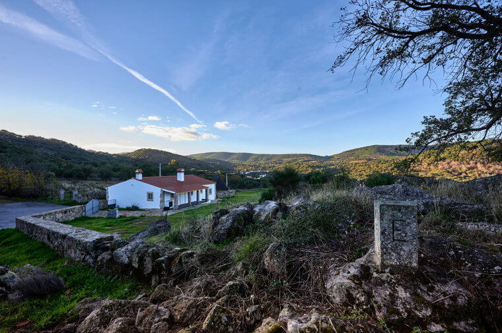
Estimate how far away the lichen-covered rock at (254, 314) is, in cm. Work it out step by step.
Edge pixels: (253, 305), (252, 327)
Physical size ≈ 24.9 cm
Size in the image = √((253 - 252)² + (327 - 305)²) = 22 px
Focal length ≈ 190 px
Depth = focal length · physical size / size in the image = 190 · 24.9 / 22 = 215.0 cm
